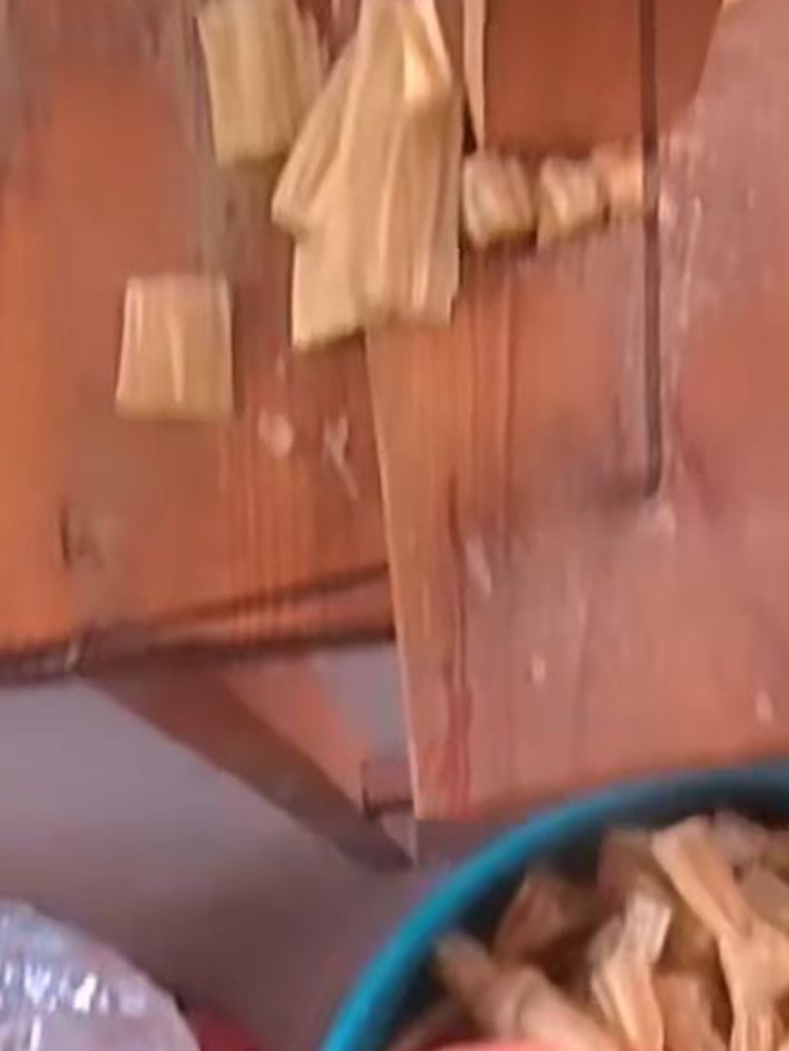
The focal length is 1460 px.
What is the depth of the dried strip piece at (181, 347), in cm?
27.3
